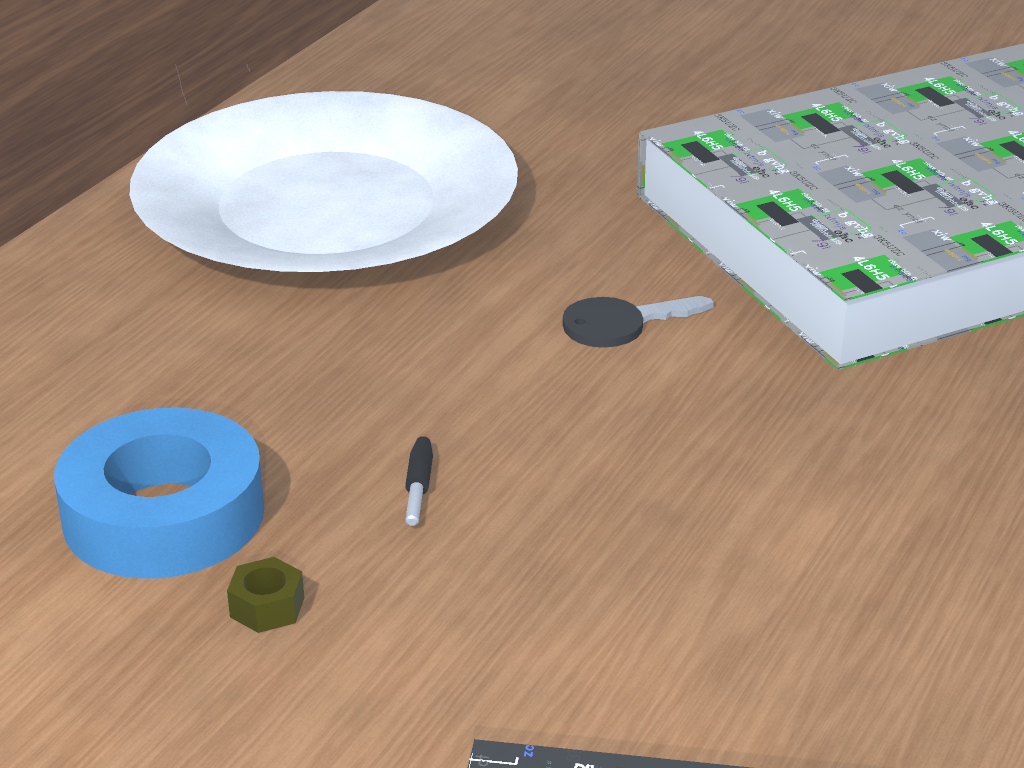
How far is the plate located at (x=323, y=181) from the surface at (x=377, y=722)? A rough figure will do.
Answer: about 304 millimetres
How far away does the surface at (x=131, y=152) sit from the point where this was shot? A rough figure will do.
Answer: about 1092 millimetres
what depth is the plate located at (x=323, y=181) at
A rough figure will do.
Answer: about 775 millimetres
depth from camera for the nut located at (x=265, y=594)
A rough figure will do.
Answer: about 570 millimetres
From the camera, how far is the key located at (x=622, y=318)? A rough figure will do.
Answer: about 689 millimetres
Is the surface at (x=403, y=664) nearer the camera than the surface at (x=453, y=227), or is it the reverse?
Answer: the surface at (x=403, y=664)
Camera-to-surface at (x=377, y=722) range? A rough figure will do.
Answer: about 526 millimetres
